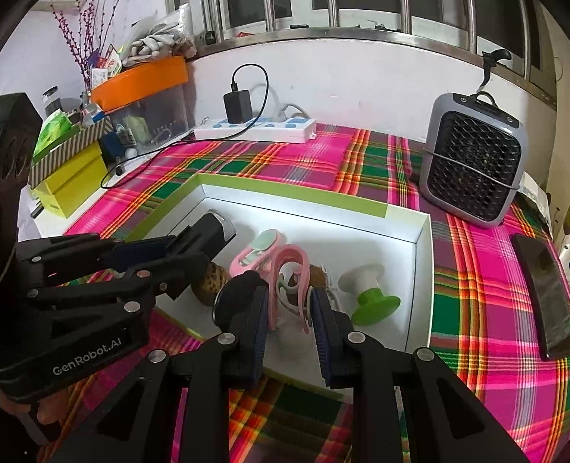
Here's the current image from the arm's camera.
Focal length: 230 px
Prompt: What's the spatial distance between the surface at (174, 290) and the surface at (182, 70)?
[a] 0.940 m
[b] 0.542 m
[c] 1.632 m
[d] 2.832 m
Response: [b]

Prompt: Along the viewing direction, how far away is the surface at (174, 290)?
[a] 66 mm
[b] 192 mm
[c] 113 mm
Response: [c]

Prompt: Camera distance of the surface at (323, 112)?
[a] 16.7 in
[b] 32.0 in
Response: [a]

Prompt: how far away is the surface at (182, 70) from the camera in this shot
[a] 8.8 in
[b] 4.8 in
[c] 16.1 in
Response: [c]

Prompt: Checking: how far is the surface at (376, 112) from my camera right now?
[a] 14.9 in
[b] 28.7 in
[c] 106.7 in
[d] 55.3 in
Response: [a]

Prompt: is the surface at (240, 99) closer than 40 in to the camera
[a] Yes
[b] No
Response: [a]

